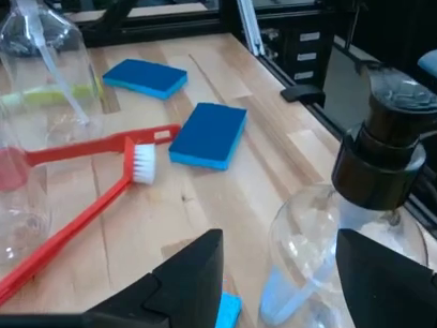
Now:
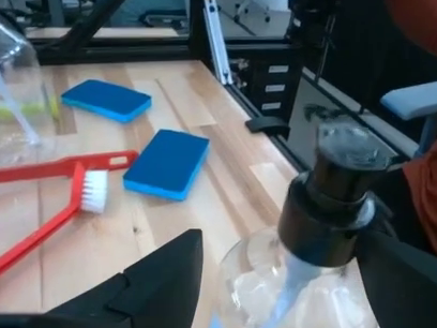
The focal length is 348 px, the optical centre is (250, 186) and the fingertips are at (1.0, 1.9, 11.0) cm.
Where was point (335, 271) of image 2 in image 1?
[387, 215]
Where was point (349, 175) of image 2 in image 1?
[404, 119]
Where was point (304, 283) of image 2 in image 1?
[358, 227]
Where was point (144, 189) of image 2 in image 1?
[189, 160]
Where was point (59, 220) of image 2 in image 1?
[114, 191]
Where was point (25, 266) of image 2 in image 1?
[89, 233]
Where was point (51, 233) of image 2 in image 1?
[109, 203]
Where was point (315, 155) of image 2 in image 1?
[368, 103]
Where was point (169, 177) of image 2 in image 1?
[211, 148]
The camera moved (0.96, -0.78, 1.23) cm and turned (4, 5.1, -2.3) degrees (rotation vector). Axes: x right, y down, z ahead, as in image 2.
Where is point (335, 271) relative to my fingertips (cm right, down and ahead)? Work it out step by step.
In image 1: (387, 215)
Lens distortion: small
With the camera's turn undone = (387, 215) rotated by (-4, -5.1, 2.3) degrees = (352, 243)
Shift in y = 243 − 271 = -28 px
Pixels from centre = 243 − 186 = 57 px
Depth = (focal length × move down − pixels from centre × move ahead) ÷ shift = (348 × (-0.78) − 57 × 1.23) ÷ (-28) = (-271.44 − 70.11) ÷ (-28) = -341.55 ÷ (-28) = 12.2 cm
Right of the camera = (x − centre x) × depth ÷ focal length = (335 − 250) × 12.2 ÷ 348 = 3.0 cm
Down from the camera = (y − centre y) × depth ÷ focal length = (271 − 186) × 12.2 ÷ 348 = 3.0 cm
Offset = (right, down, depth) − fingertips = (3.0, 3.0, 12.2) − (1.0, 1.9, 11.0) = (2.0, 1.1, 1.2) cm
Would the fingertips close on that exact spot? maybe
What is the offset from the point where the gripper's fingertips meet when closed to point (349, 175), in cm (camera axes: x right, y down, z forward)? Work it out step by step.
In image 1: (404, 119)
Lens distortion: small
With the camera's turn undone = (404, 119) rotated by (-4, -5.1, 2.3) degrees = (369, 151)
Shift in y = 151 − 175 = -24 px
Pixels from centre = 151 − 186 = -35 px
Depth = (focal length × move down − pixels from centre × move ahead) ÷ shift = (348 × (-0.78) − (-35) × 1.23) ÷ (-24) = (-271.44 − (-43.05)) ÷ (-24) = -228.39 ÷ (-24) = 9.5 cm
Right of the camera = (x − centre x) × depth ÷ focal length = (349 − 250) × 9.5 ÷ 348 = 2.7 cm
Down from the camera = (y − centre y) × depth ÷ focal length = (175 − 186) × 9.5 ÷ 348 = -0.3 cm
Offset = (right, down, depth) − fingertips = (2.7, -0.3, 9.5) − (1.0, 1.9, 11.0) = (1.7, -2.2, -1.5) cm
Would the fingertips close on that exact spot? no
